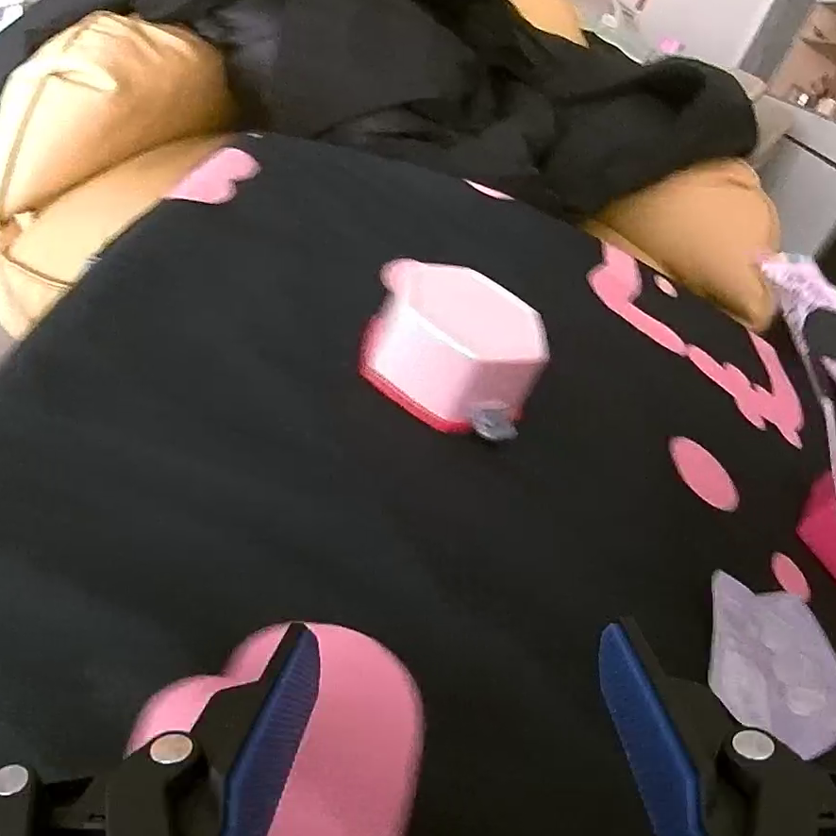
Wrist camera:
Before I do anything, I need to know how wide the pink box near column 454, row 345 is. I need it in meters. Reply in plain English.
A grasp on the pink box near column 454, row 345 requires a jaw opening of about 0.063 meters.
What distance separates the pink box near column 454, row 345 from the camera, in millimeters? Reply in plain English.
The pink box near column 454, row 345 has a depth from the camera of 193 millimeters.
